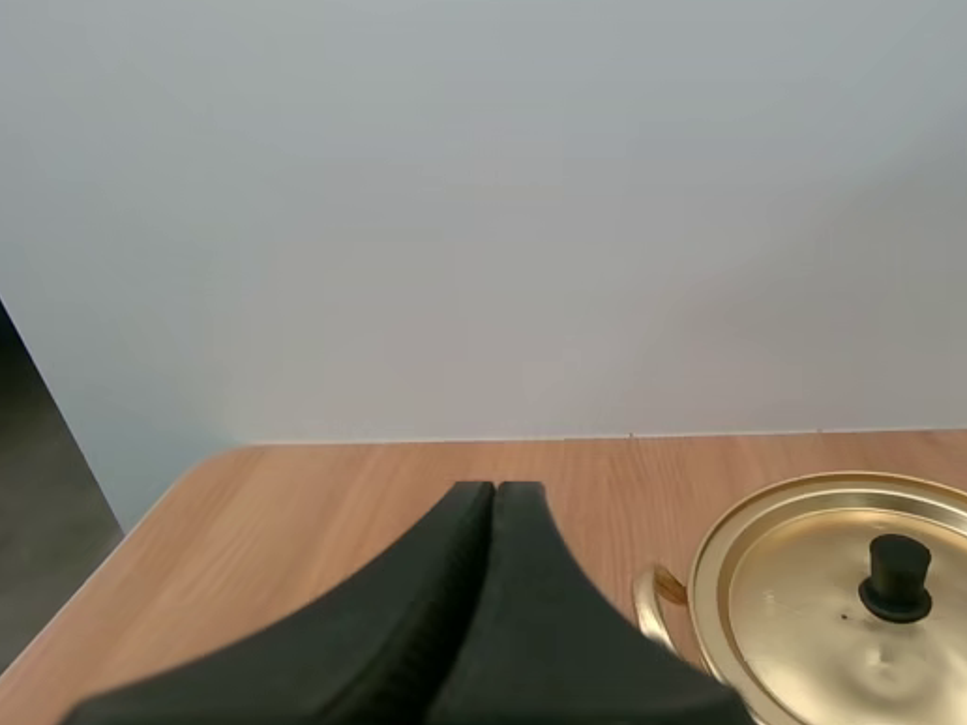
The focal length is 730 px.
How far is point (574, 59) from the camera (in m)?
0.43
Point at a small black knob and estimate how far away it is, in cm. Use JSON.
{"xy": [894, 594], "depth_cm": 28.9}
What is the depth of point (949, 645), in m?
0.28
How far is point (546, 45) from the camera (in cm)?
42.5
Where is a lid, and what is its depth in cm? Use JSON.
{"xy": [904, 632], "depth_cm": 28.4}
